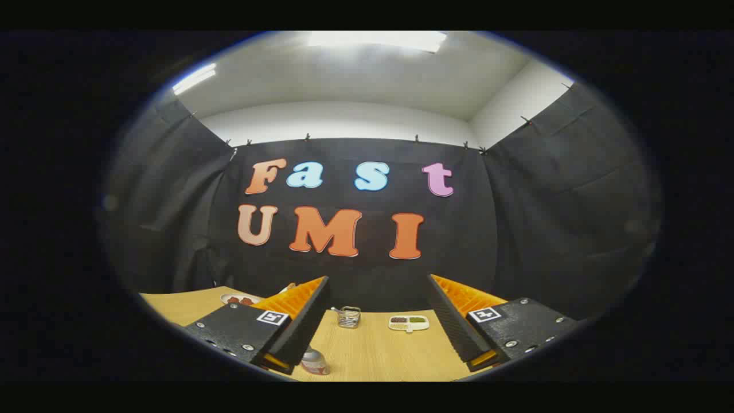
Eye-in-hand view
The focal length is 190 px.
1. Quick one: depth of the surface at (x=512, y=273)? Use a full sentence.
Along the camera's viewing axis, the surface at (x=512, y=273) is 83.5 centimetres out.
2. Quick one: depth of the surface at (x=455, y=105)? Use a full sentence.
Along the camera's viewing axis, the surface at (x=455, y=105) is 174.1 centimetres out.
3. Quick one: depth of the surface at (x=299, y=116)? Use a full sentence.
Along the camera's viewing axis, the surface at (x=299, y=116) is 147.3 centimetres out.
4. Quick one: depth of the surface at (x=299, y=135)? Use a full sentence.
Along the camera's viewing axis, the surface at (x=299, y=135) is 142.7 centimetres out.
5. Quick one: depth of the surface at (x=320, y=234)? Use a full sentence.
Along the camera's viewing axis, the surface at (x=320, y=234) is 97.4 centimetres out.
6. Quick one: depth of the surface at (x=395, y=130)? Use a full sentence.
Along the camera's viewing axis, the surface at (x=395, y=130) is 163.8 centimetres out.
